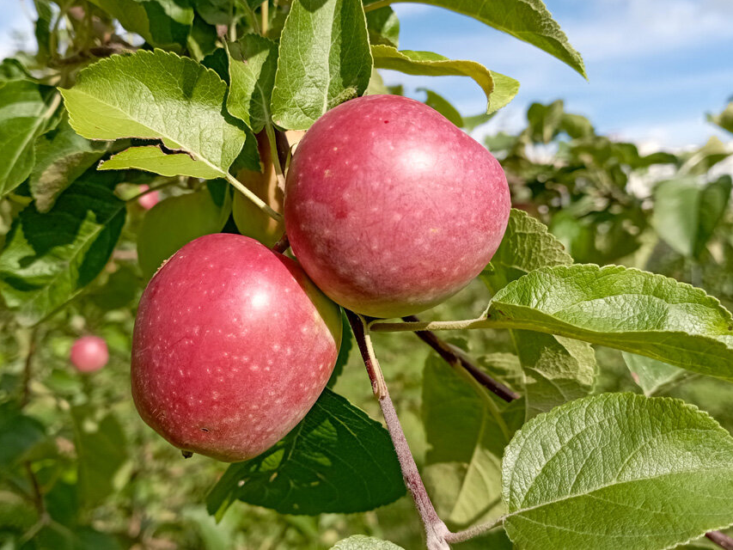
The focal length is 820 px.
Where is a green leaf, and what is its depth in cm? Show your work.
Location: (319, 466)
Edges: (207, 494), (393, 449)
Size in pixels = sqrt((393 - 207)^2 + (494 - 449)^2) = 191 px
Real size: about 6.9 cm
Depth = focal length * real size / size in pixels = 820 * 6.9 / 191 = 29.6 cm
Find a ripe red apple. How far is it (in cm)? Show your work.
Location: (231, 347)
Edges: (198, 452), (262, 246)
Size in pixels = sqrt((262 - 198)^2 + (452 - 246)^2) = 216 px
Real size: about 6.0 cm
Depth = focal length * real size / size in pixels = 820 * 6.0 / 216 = 22.8 cm
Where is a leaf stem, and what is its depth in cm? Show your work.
Location: (434, 325)
Edges: (369, 326), (507, 326)
Size in pixels = 507 - 369 = 138 px
Real size: about 4.2 cm
Depth = focal length * real size / size in pixels = 820 * 4.2 / 138 = 25.0 cm
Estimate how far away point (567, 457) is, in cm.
23.5
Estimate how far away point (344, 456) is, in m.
0.289
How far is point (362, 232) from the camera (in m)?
0.215
